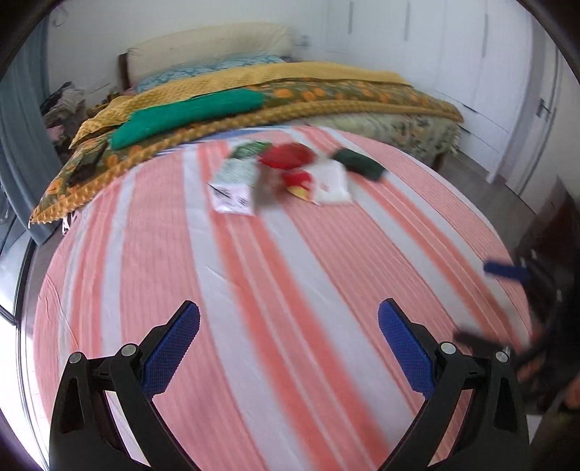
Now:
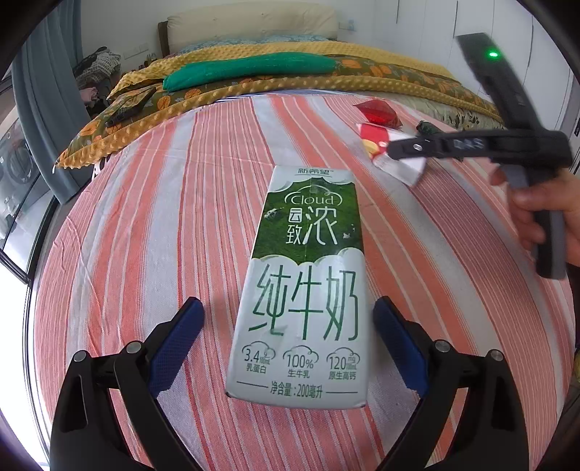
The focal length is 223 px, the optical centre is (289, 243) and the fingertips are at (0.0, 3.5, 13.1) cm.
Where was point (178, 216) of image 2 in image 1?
[121, 278]
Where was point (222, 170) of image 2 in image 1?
[150, 235]
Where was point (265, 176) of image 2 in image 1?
[183, 242]
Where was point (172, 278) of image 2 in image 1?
[119, 326]
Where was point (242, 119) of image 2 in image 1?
[171, 178]
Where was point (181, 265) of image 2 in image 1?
[124, 317]
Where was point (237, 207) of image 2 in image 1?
[158, 269]
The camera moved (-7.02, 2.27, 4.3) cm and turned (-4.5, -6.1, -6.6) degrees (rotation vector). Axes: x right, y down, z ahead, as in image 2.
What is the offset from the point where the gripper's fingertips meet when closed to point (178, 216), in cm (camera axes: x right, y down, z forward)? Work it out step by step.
Match in image 1: (121, 278)
Lens distortion: too large to triangulate
Depth by eye ≈ 15.4 cm
Right of the camera ≈ -8.4 cm
Down from the camera ≈ -2.0 cm
From the fingertips = (right, down, depth) - fingertips = (-8.4, -2.0, 15.4) - (0.0, 3.5, 13.1) = (-8.4, -5.5, 2.3) cm
Between the fingers? no
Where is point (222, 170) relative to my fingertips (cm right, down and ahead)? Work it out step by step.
Match in image 1: (150, 235)
Lens distortion: too large to triangulate
Depth by eye ≈ 18.7 cm
Right of the camera ≈ -6.1 cm
Down from the camera ≈ -6.5 cm
From the fingertips = (right, down, depth) - fingertips = (-6.1, -6.5, 18.7) - (0.0, 3.5, 13.1) = (-6.1, -10.0, 5.6) cm
Between the fingers? no
